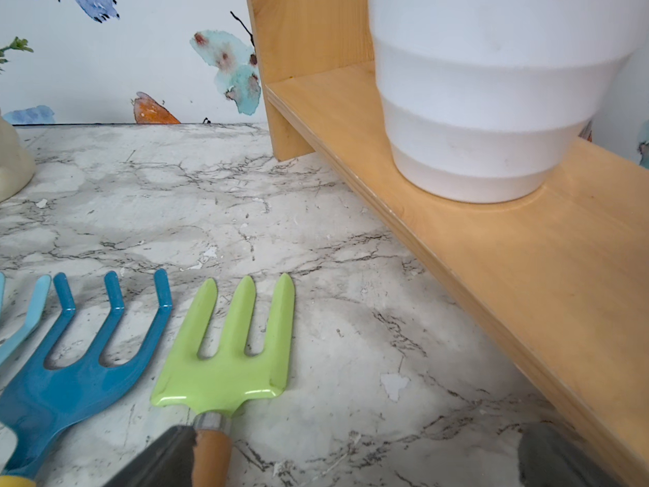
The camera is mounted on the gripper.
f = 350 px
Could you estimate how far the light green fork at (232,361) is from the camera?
8 inches.
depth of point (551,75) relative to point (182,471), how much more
1 inch.
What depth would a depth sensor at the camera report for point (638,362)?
4 inches.
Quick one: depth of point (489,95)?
5 inches.
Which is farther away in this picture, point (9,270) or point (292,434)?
Point (9,270).
